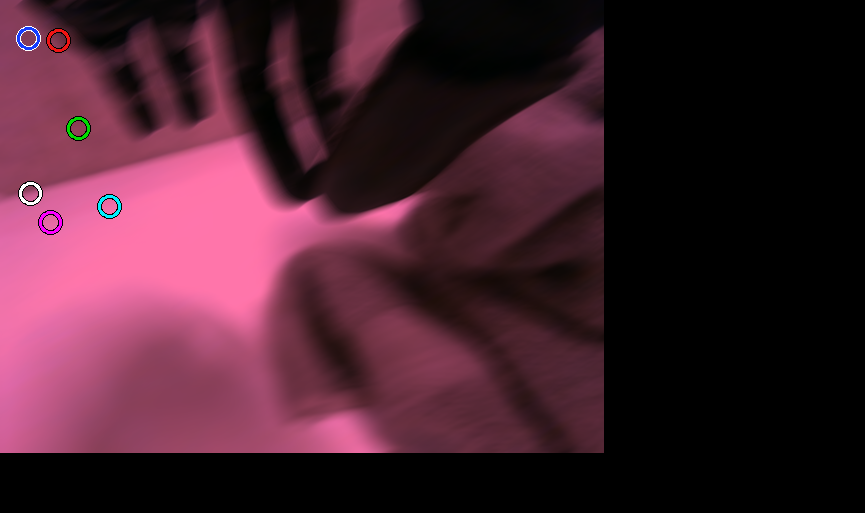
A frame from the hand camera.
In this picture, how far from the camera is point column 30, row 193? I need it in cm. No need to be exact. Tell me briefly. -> 52 centimetres, roughly.
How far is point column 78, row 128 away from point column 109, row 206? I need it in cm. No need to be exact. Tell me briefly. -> 18 centimetres or so.
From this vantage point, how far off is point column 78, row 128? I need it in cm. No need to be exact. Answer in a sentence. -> That's 55 centimetres.
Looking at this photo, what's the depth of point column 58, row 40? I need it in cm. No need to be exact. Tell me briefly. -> 50 centimetres.
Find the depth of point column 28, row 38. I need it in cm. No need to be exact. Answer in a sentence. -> It's about 48 centimetres away.
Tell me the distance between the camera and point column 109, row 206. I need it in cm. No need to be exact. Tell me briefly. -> Around 46 centimetres.
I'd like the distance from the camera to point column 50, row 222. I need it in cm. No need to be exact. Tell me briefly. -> Roughly 42 centimetres.
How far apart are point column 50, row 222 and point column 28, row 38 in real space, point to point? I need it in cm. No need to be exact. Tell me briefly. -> roughly 26 centimetres
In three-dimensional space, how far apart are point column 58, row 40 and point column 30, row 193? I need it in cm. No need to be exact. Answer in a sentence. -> It comes to 22 centimetres.
